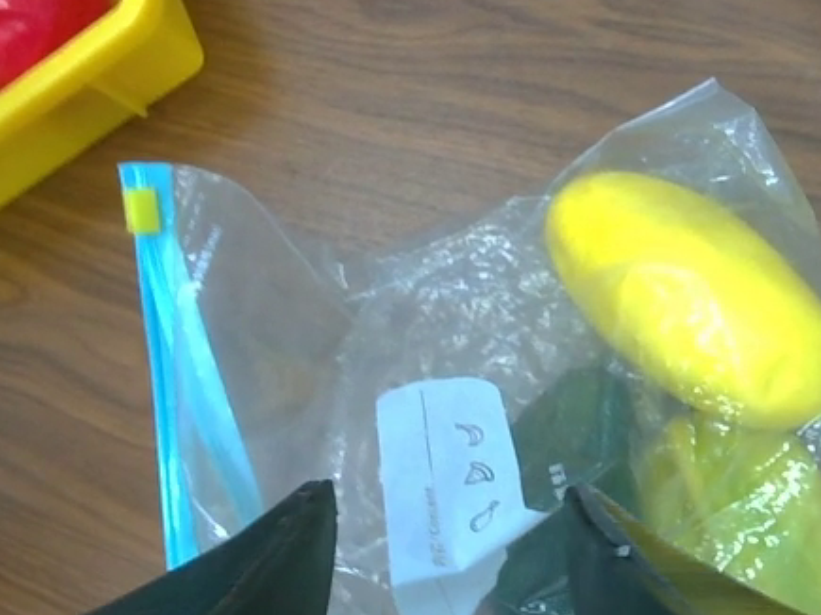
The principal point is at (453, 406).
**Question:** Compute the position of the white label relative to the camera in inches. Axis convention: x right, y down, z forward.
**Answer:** (0.0, 1.1, 7.9)

